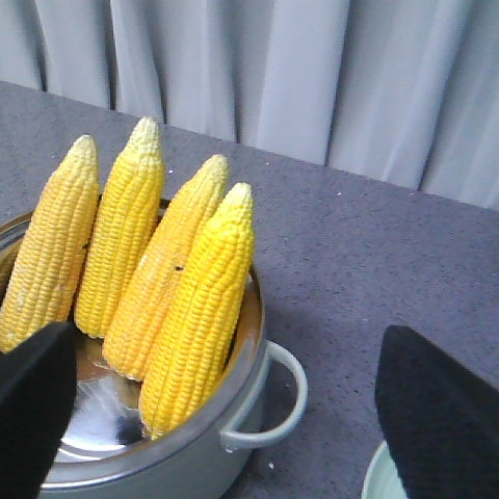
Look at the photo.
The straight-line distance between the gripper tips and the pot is 21.5 cm.
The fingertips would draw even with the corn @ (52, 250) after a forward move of 25.8 cm.
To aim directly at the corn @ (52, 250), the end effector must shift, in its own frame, down.
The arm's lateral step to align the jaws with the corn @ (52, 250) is 13.1 cm to the left.
